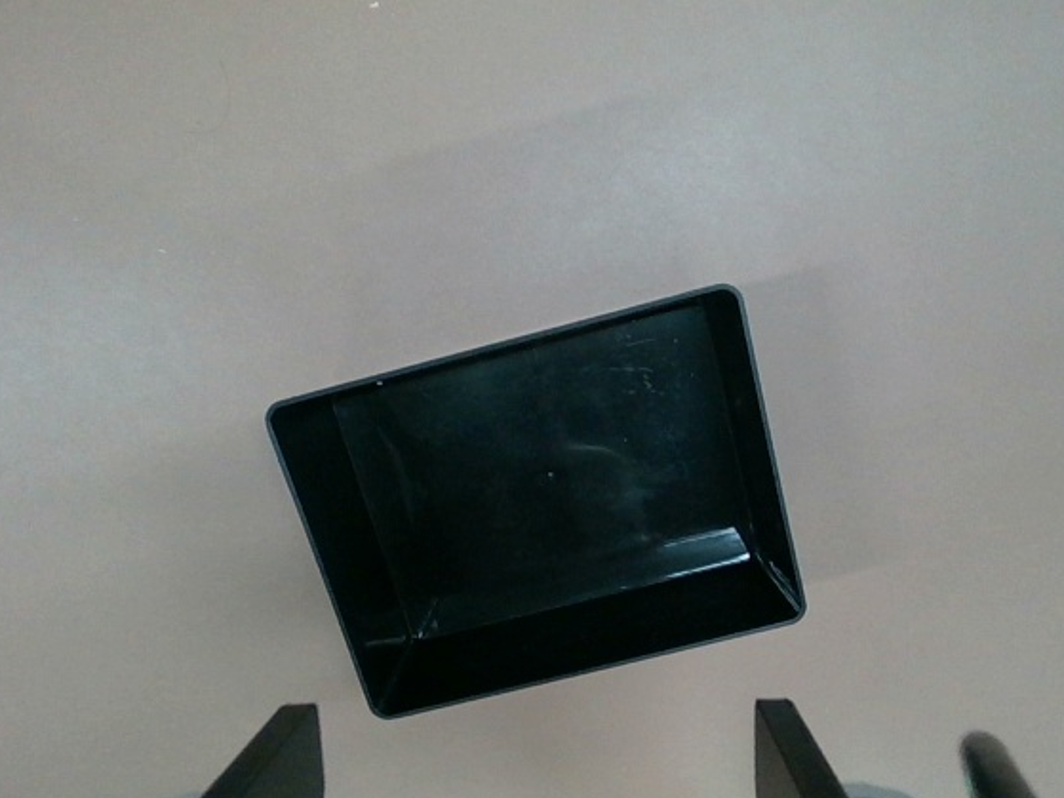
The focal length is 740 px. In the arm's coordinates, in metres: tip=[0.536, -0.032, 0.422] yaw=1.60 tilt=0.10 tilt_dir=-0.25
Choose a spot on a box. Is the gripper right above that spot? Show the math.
Box: at (543, 499)
Going straight down, the gripper lands at: (583, 405)
Gap right in the image ≈ -0.034 m
Gap up in the image ≈ -0.077 m
Image right, in the arm's axes = (cos(yaw), sin(yaw)) = (cos(1.60), sin(1.60)) = (-0.029, 1.000)
Image up, in the arm's axes = (-sin(yaw), cos(yaw)) = (-1.000, -0.029)
Move = gap right * image right + gap up * image up = -0.034 * (-0.029, 1.000) + (-0.077) * (-1.000, -0.029) = (0.078, -0.032) m
New position = tip + move = (0.536, -0.032) + (0.078, -0.032) = (0.614, -0.064) m
Distance to move = sqrt(0.078^2 + (-0.032)^2) = 0.084 m
Lined up (within 0.02 m)? 0.084 >= 0.02, so no
